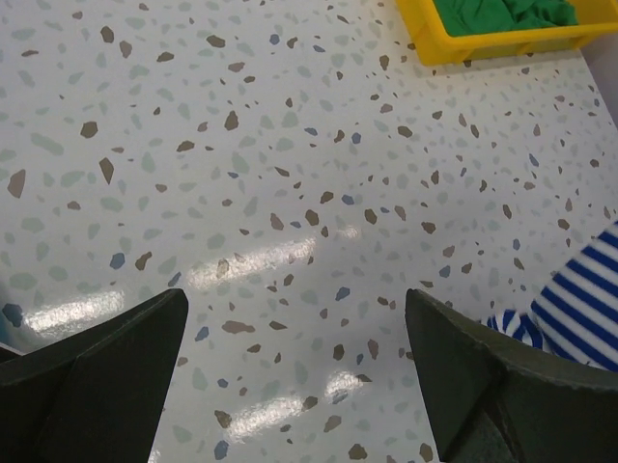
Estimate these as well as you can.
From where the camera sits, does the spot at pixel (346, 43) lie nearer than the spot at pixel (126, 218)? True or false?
false

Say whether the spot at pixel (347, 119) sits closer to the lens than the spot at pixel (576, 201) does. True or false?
true

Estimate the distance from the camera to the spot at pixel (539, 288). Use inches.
about 19.1 inches

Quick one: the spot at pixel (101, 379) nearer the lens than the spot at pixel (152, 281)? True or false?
true

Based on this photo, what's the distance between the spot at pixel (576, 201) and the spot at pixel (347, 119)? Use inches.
about 14.5 inches

